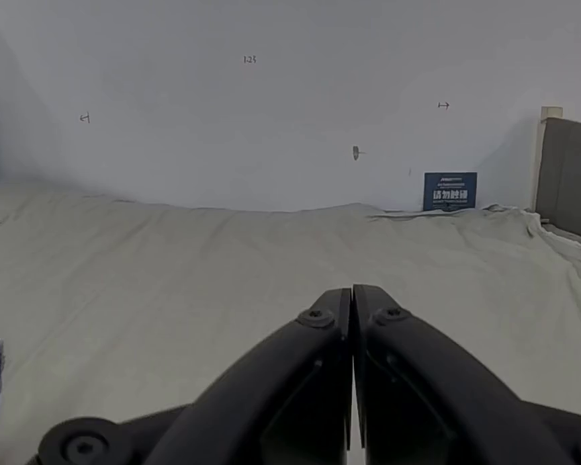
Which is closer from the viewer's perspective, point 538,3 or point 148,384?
point 148,384

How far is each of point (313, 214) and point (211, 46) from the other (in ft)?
2.001

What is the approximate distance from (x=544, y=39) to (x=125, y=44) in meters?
1.412

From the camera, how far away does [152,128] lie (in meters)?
1.217

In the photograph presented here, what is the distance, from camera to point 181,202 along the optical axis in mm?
1292

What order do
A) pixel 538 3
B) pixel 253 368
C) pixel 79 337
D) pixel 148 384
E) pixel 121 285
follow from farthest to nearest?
pixel 538 3
pixel 121 285
pixel 79 337
pixel 148 384
pixel 253 368

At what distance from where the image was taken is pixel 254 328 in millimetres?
622

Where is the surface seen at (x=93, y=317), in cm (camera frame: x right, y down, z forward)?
(-34.0, 16.3, 61.9)

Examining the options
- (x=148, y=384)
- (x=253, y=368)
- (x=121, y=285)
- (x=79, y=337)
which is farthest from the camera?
(x=121, y=285)

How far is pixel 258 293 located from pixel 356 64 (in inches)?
28.87

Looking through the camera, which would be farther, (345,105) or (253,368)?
(345,105)

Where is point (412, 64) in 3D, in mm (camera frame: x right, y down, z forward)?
(361, -493, 1015)

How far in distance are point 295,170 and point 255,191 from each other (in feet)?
0.494

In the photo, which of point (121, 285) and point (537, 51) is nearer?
point (121, 285)

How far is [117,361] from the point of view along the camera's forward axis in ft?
1.743

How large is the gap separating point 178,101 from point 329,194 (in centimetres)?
57.6

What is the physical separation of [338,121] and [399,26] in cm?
35.0

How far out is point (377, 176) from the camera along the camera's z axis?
1160mm

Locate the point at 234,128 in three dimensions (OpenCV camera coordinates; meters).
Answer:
(-0.183, -0.319, 1.172)

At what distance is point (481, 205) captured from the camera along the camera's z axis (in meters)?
1.147

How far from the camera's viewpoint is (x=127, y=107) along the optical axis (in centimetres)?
120.4

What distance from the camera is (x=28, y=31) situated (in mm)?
1166

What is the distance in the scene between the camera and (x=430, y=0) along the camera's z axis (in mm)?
928
